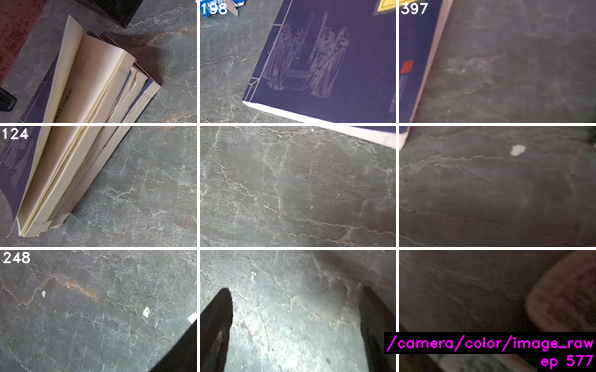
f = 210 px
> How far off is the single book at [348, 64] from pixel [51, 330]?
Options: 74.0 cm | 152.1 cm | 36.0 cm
36.0 cm
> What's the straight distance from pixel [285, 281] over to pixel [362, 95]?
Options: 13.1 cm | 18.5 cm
13.1 cm
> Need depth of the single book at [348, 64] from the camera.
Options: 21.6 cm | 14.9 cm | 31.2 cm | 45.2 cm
14.9 cm
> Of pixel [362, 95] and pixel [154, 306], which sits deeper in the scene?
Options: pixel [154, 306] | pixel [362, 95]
pixel [154, 306]
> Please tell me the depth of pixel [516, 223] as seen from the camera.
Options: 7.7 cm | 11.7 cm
11.7 cm
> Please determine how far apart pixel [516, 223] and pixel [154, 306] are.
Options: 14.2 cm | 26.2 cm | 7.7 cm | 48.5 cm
26.2 cm
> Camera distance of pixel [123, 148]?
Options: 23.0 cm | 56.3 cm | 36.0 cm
23.0 cm
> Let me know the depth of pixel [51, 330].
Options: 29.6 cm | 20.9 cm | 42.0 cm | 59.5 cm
20.9 cm
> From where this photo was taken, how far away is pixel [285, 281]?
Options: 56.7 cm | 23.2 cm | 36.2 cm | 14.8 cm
14.8 cm
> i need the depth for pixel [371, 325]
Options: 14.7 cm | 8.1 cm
8.1 cm
